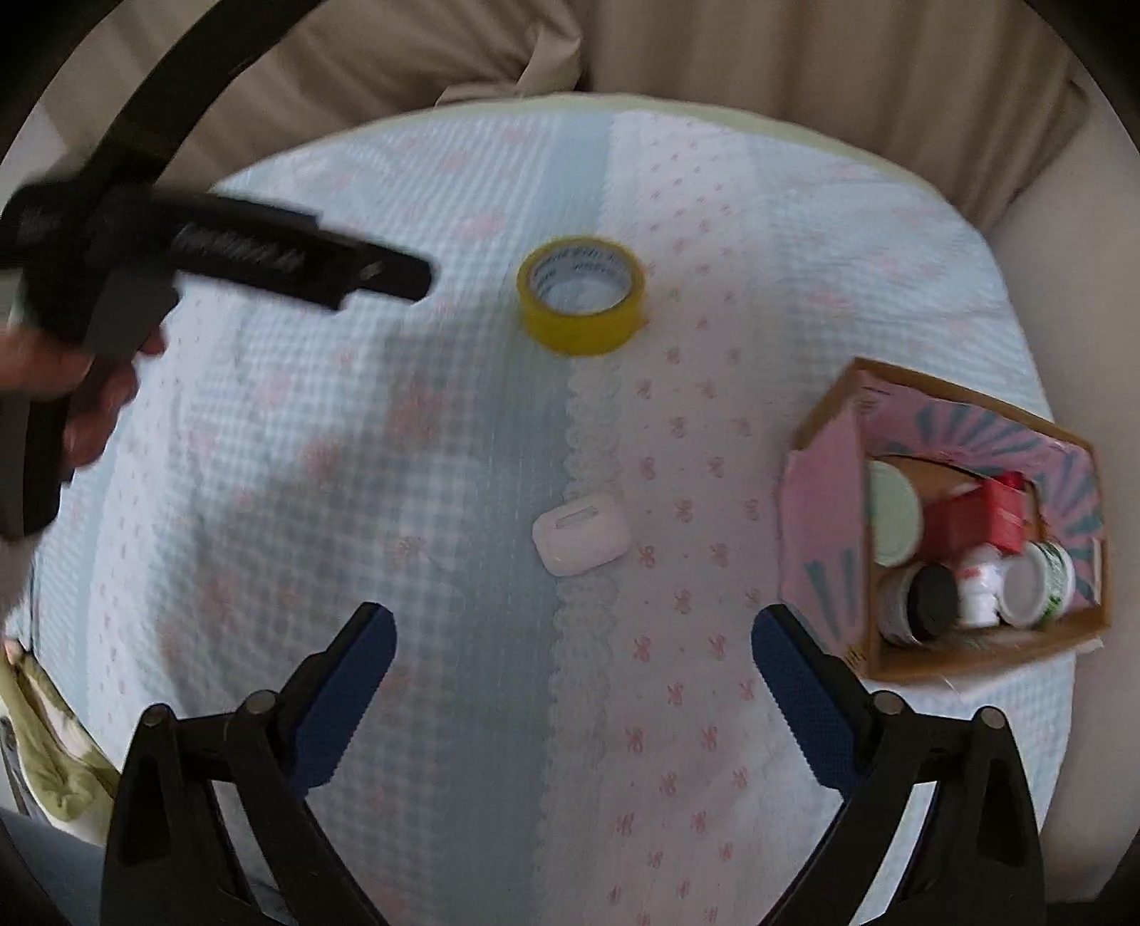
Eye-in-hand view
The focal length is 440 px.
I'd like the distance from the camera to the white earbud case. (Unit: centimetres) About 28.2 centimeters.
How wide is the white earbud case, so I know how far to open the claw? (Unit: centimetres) Roughly 6.3 centimeters.
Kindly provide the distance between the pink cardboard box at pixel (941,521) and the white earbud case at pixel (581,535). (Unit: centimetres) ~28.8 centimeters
